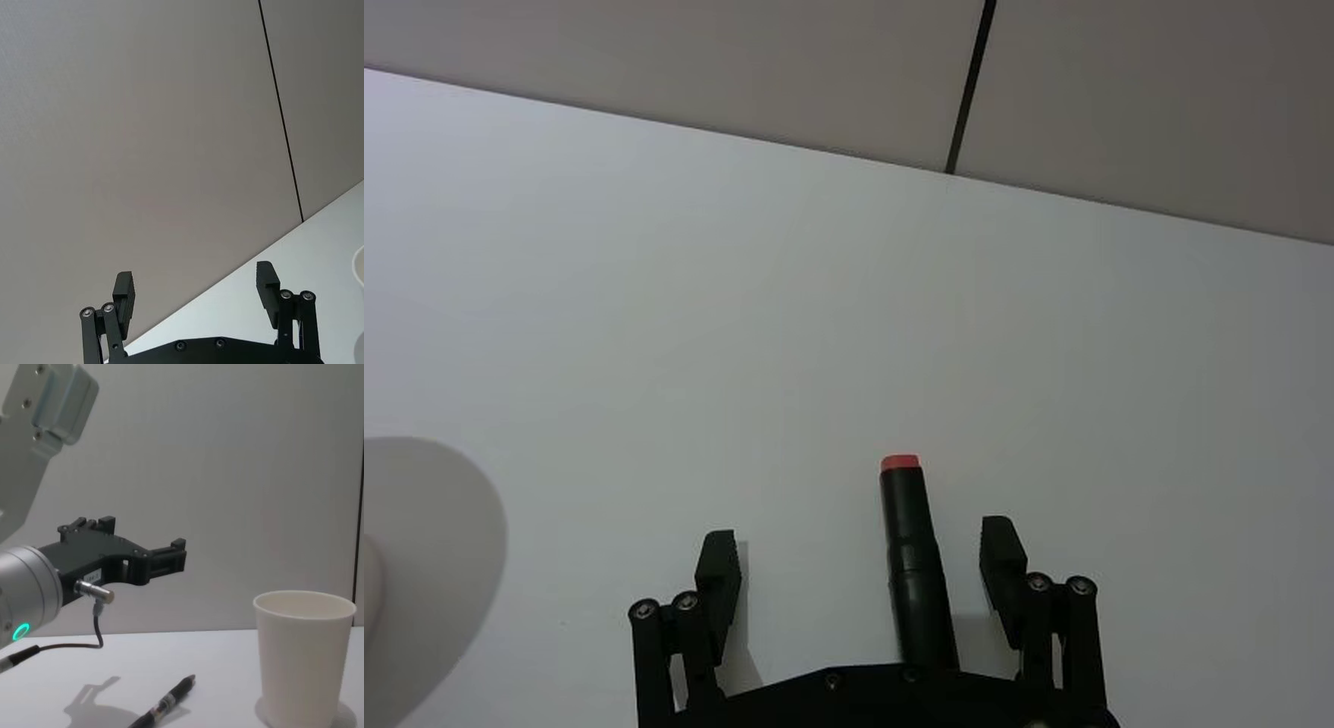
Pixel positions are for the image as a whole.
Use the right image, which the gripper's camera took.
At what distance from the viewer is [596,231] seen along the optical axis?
0.27 metres

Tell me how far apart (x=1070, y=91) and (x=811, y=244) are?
12.7 cm

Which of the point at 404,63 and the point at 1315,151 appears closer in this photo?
the point at 1315,151

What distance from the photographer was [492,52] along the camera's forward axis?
0.30 meters

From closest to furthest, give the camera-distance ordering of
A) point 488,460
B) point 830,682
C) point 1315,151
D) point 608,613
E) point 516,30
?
point 830,682 < point 608,613 < point 488,460 < point 1315,151 < point 516,30

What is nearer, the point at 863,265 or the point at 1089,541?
the point at 1089,541

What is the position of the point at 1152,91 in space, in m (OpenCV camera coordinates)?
(0.125, -0.111, 0.240)

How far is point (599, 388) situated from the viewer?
0.749 feet

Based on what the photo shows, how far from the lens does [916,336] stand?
0.806 ft

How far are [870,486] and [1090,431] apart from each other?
87mm

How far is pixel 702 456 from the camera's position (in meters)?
0.21

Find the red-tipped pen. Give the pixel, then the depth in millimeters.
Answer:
(904, 525), 178 millimeters

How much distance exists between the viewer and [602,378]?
0.758 feet

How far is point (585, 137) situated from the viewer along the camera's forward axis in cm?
30.0

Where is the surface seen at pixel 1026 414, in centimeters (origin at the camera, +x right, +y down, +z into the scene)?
(7.0, 1.9, 22.8)

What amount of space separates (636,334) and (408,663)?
129 mm

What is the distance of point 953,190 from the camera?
0.949 feet

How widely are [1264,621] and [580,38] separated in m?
0.36
